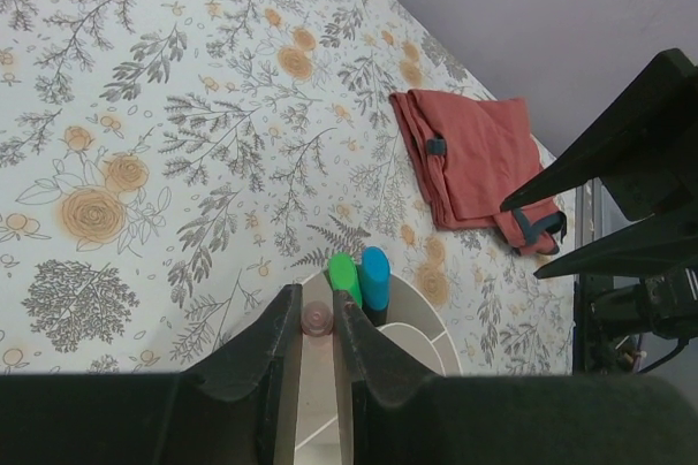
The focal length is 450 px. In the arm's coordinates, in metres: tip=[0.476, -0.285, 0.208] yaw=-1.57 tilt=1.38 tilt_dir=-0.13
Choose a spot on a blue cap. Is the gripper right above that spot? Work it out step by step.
Blue cap: pixel (373, 273)
Going straight down, the gripper lands at: (165, 378)
Gap right in the picture ≈ 0.079 m
Gap up in the picture ≈ 0.049 m
Picture right, in the arm's axes = (cos(yaw), sin(yaw)) = (cos(-1.57), sin(-1.57)) = (0.001, -1.000)
Picture up, in the arm's axes = (-sin(yaw), cos(yaw)) = (1.000, 0.001)
Move = gap right × picture right + gap up × picture up = 0.079 × (0.001, -1.000) + 0.049 × (1.000, 0.001) = (0.049, -0.079) m
New position = tip + move = (0.476, -0.285) + (0.049, -0.079) = (0.525, -0.364) m
Distance to move = √(0.049² + (-0.079)²) = 0.093 m
Lined up (within 0.02 m)? 0.093 ≥ 0.02, so no
